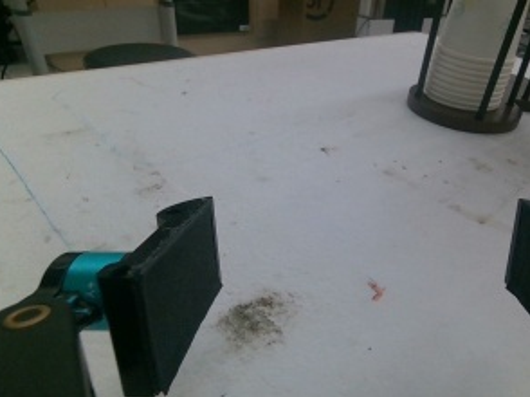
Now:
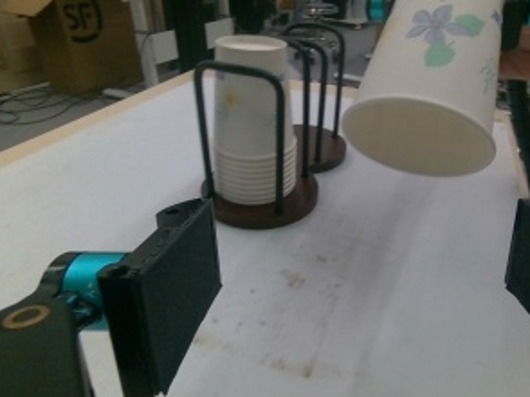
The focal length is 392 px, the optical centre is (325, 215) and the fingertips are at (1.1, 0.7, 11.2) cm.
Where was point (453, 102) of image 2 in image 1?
out of view
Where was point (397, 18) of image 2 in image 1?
out of view
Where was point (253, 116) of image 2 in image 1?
[487, 16]
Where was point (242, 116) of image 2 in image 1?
[476, 14]
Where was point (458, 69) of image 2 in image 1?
out of view
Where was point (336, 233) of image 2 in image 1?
out of view
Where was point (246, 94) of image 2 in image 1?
out of view
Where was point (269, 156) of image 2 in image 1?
[489, 60]
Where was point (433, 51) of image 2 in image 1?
out of view
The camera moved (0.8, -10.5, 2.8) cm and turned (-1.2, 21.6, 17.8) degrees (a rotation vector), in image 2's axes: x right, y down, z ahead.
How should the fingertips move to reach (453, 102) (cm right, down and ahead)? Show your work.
In image 1: out of view, so can't triangulate
Estimated depth ≈ 14.4 cm
Right of the camera = (x - centre x) · depth / focal length = (453 - 325) · 14.4 / 392 = 4.7 cm
Down from the camera = (y - centre y) · depth / focal length = (102 - 215) · 14.4 / 392 = -4.2 cm
Offset = (right, down, depth) - fingertips = (4.7, -4.2, 14.4) - (1.1, 0.7, 11.2) = (3.6, -4.9, 3.2) cm
Between the fingers? no
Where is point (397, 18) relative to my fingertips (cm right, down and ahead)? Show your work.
In image 1: out of view, so can't triangulate
Estimated depth ≈ 17.6 cm
Right of the camera = (x - centre x) · depth / focal length = (397 - 325) · 17.6 / 392 = 3.2 cm
Down from the camera = (y - centre y) · depth / focal length = (18 - 215) · 17.6 / 392 = -8.8 cm
Offset = (right, down, depth) - fingertips = (3.2, -8.8, 17.6) - (1.1, 0.7, 11.2) = (2.1, -9.5, 6.4) cm
Between the fingers? no
